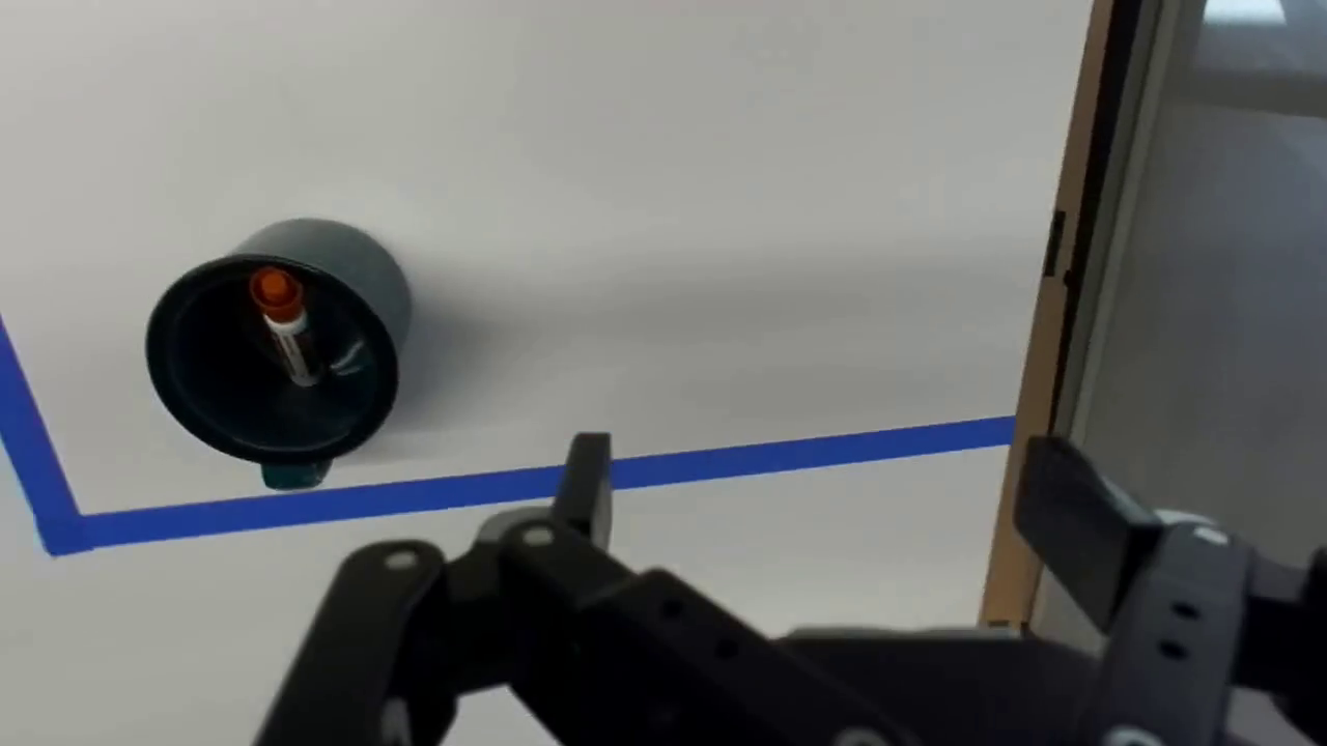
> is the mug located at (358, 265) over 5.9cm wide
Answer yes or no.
yes
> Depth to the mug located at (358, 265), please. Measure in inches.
14.4in
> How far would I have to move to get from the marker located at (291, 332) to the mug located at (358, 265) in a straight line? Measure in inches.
1.8in
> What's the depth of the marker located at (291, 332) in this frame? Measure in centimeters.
34.5cm
